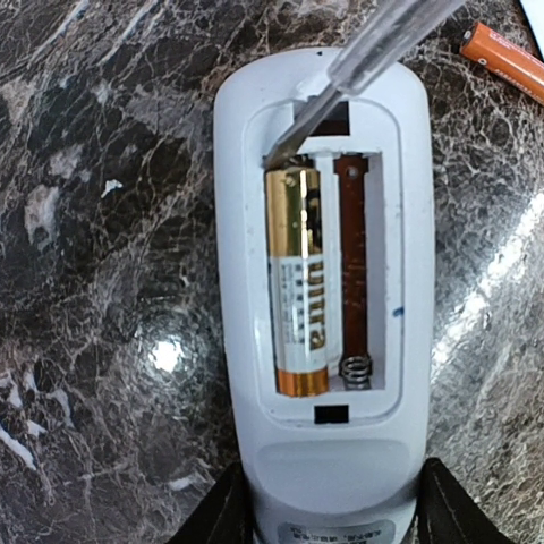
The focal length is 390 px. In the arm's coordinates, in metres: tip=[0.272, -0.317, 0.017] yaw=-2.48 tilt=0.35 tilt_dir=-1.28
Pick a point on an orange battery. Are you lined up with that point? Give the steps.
Orange battery: pixel (486, 48)
Spot straight below the gripper: (336, 479)
Gap right in the picture ~ 0.040 m
Gap up in the picture ~ 0.110 m
Picture right, in the arm's axes = (cos(yaw), sin(yaw)) = (cos(-2.48), sin(-2.48)) = (-0.789, -0.614)
Picture up, in the arm's axes = (-sin(yaw), cos(yaw)) = (0.614, -0.789)
Move = gap right * picture right + gap up * picture up = 0.040 * (-0.789, -0.614) + 0.110 * (0.614, -0.789) = (0.036, -0.111) m
Goal = tip + move = (0.272, -0.317) + (0.036, -0.111) = (0.308, -0.428) m
Length of the move = sqrt(0.036**2 + (-0.111)**2) = 0.117 m
Lined up (within 0.02 m)? 0.117 >= 0.02, so no
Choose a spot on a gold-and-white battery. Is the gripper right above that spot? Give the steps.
Gold-and-white battery: pixel (297, 277)
Spot straight below the gripper: (336, 479)
Gap right in the picture ~ -0.008 m
Gap up in the picture ~ 0.056 m
Picture right, in the arm's axes = (cos(yaw), sin(yaw)) = (cos(-2.48), sin(-2.48)) = (-0.789, -0.614)
Picture up, in the arm's axes = (-sin(yaw), cos(yaw)) = (0.614, -0.789)
Move = gap right * picture right + gap up * picture up = -0.008 * (-0.789, -0.614) + 0.056 * (0.614, -0.789) = (0.041, -0.039) m
Goal = tip + move = (0.272, -0.317) + (0.041, -0.039) = (0.313, -0.356) m
Length of the move = sqrt(0.041**2 + (-0.039)**2) = 0.057 m
Lined up (within 0.02 m)? 0.057 >= 0.02, so no
